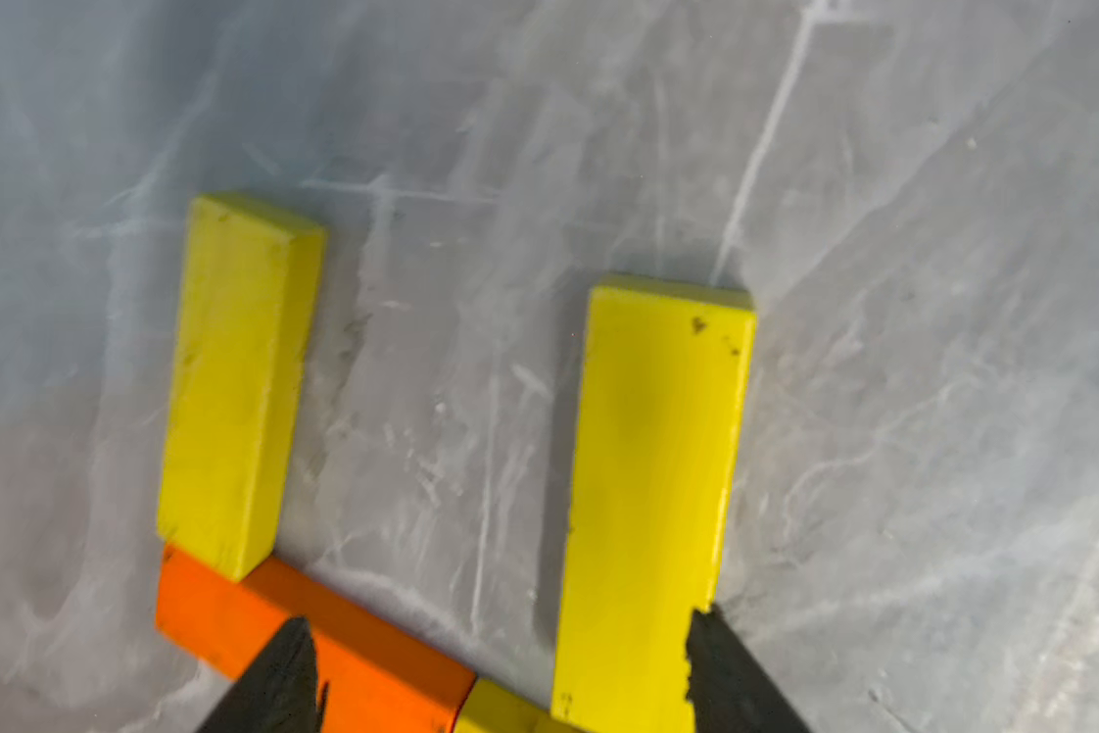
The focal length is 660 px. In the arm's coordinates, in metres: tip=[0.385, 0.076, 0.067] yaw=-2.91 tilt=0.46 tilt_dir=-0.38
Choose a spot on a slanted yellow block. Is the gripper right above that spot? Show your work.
Slanted yellow block: at (652, 509)
Spot straight below the gripper: (584, 509)
Error right in the image ≈ 0.013 m
Error up in the image ≈ 0.003 m
Image right, in the arm's axes = (cos(yaw), sin(yaw)) = (cos(-2.91), sin(-2.91)) = (-0.973, -0.230)
Image up, in the arm's axes = (-sin(yaw), cos(yaw)) = (0.230, -0.973)
Move = error right * image right + error up * image up = 0.013 * (-0.973, -0.230) + 0.003 * (0.230, -0.973) = (-0.012, -0.006) m
Goal = tip + move = (0.385, 0.076) + (-0.012, -0.006) = (0.373, 0.070) m
Distance to move = sqrt((-0.012)^2 + (-0.006)^2) = 0.013 m
Lined up (within 0.02 m)? 0.013 < 0.02, so yes
